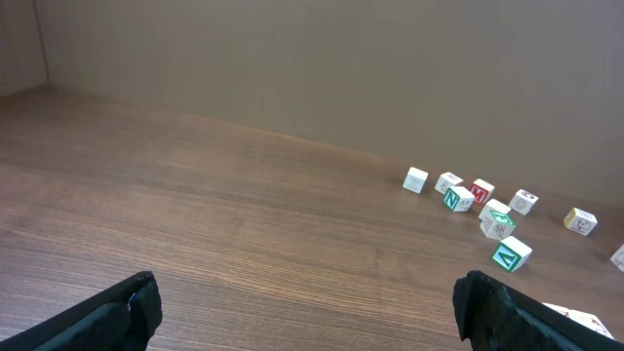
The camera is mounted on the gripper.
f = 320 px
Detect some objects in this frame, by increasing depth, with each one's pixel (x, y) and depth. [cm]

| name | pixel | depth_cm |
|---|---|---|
| white letter cube | [510, 253] | 39.5 |
| white letter cube | [496, 225] | 44.9 |
| white letter cube | [493, 205] | 48.8 |
| white letter cube | [457, 198] | 49.6 |
| white letter cube | [578, 220] | 51.9 |
| white letter cube | [414, 180] | 52.4 |
| white letter cube | [482, 190] | 53.3 |
| white letter cube | [447, 179] | 53.6 |
| white letter cube | [523, 201] | 53.7 |

